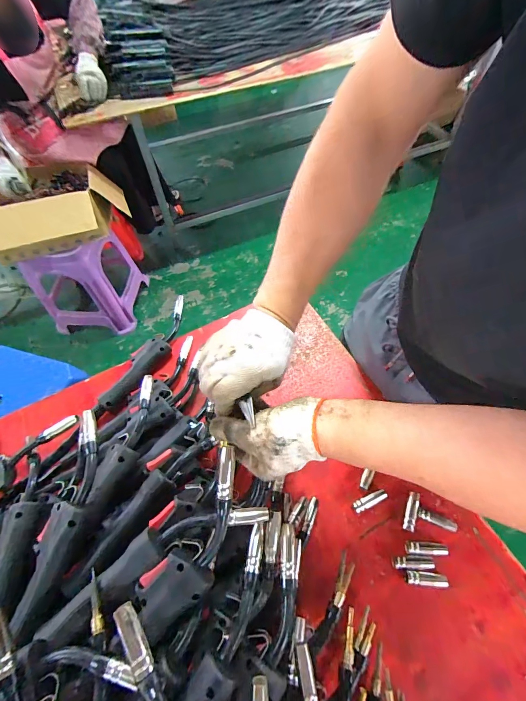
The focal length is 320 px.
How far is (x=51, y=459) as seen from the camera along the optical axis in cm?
51.3

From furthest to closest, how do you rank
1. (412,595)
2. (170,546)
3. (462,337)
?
(412,595) → (170,546) → (462,337)

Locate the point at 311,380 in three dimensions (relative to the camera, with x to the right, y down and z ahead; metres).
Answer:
(0.089, 0.055, 0.594)

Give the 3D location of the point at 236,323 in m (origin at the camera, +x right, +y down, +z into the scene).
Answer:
(-0.034, -0.034, 0.410)

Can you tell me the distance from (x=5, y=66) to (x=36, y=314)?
3.293 ft

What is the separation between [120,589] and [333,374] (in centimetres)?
43.2

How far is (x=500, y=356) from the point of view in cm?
29.5

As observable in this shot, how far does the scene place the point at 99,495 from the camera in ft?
1.363

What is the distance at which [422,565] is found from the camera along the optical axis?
43.4cm

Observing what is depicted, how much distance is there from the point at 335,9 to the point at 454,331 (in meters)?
2.070

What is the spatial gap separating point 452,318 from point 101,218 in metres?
1.261

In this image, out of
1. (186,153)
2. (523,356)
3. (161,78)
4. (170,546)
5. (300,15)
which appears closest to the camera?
(523,356)

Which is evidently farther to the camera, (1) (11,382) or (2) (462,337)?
(1) (11,382)

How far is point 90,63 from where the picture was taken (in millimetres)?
1116

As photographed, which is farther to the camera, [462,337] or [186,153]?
[186,153]

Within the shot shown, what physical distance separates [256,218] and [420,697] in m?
1.872

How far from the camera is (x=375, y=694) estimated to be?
1.218 ft

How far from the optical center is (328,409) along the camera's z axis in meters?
0.334

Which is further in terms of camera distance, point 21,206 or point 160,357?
point 21,206

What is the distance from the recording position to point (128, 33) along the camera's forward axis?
45.89 inches

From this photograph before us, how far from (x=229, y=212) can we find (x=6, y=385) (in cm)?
135.7

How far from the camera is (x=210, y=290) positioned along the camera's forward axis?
1667 mm

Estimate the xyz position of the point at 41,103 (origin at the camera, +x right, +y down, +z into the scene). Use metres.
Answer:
(-0.823, -0.916, 1.193)
